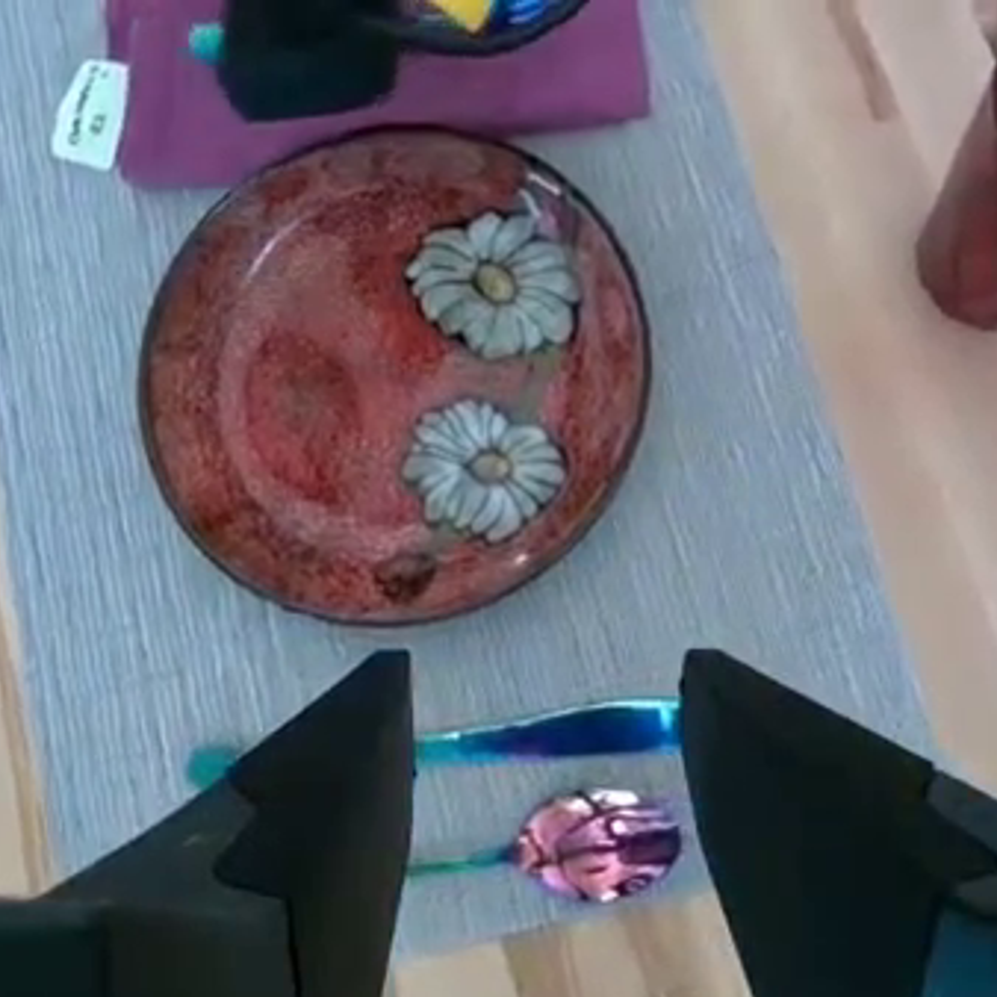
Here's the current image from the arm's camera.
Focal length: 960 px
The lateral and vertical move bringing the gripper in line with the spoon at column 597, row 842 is 4.1 cm right and 18.5 cm down.
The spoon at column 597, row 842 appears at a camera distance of 36.9 cm.
